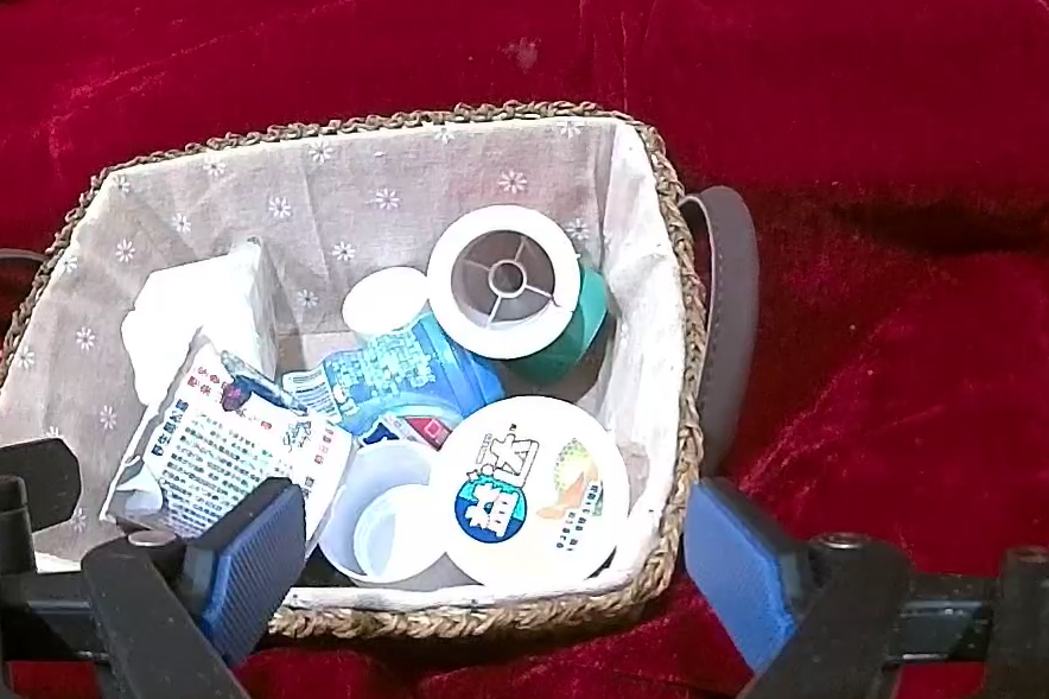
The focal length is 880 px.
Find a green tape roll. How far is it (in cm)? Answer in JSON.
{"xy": [557, 358], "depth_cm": 30.5}
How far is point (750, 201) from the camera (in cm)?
30.0
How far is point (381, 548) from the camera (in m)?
0.277
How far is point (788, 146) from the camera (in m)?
0.296
